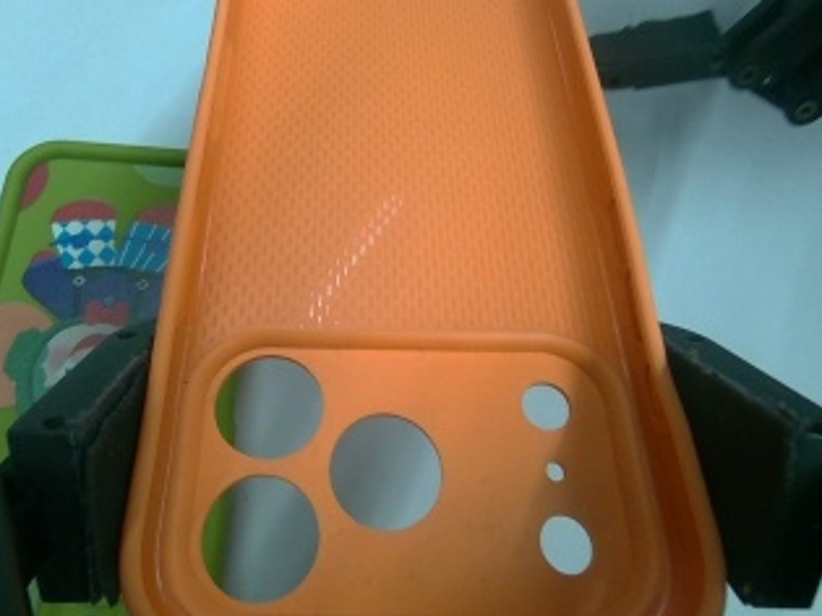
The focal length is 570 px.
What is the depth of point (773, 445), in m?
0.06
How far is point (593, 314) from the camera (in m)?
0.09
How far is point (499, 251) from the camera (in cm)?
9.1
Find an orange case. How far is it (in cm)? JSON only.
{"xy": [408, 249], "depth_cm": 9.1}
